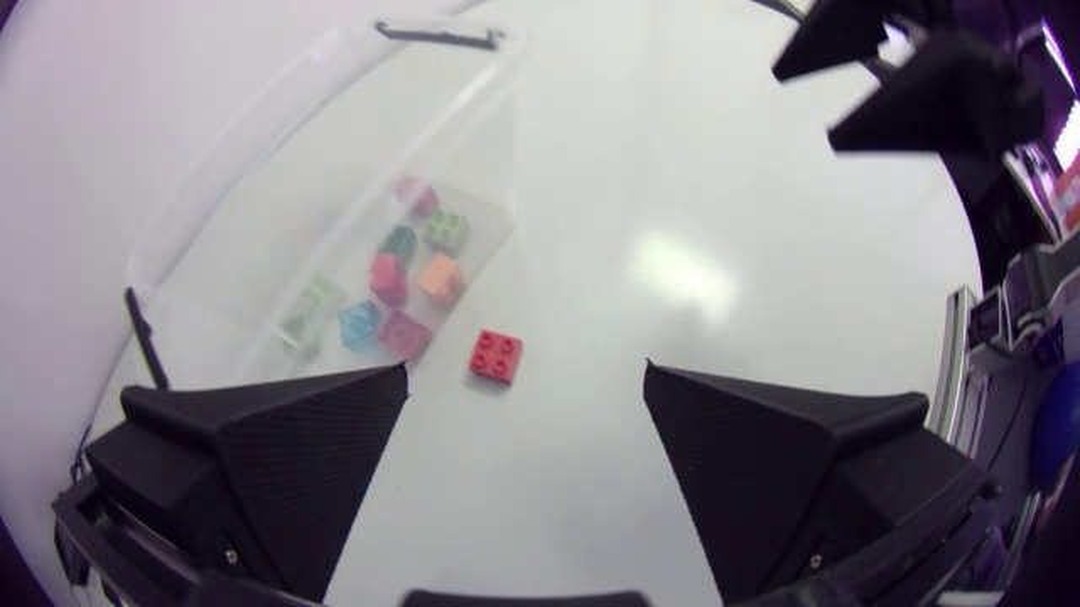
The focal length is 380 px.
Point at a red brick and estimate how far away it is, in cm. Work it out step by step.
Position in the image: (493, 356)
Edge pixels: (488, 380), (501, 335)
Size in the image = √((501 − 488)² + (380 − 335)²) = 47 px
Real size ≈ 3.5 cm
Depth = focal length × real size / size in the image = 380 × 3.5 / 47 = 28.3 cm
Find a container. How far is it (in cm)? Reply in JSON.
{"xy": [255, 169], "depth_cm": 22.7}
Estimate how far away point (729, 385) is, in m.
0.07
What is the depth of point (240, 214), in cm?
23.0
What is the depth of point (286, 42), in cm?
38.3
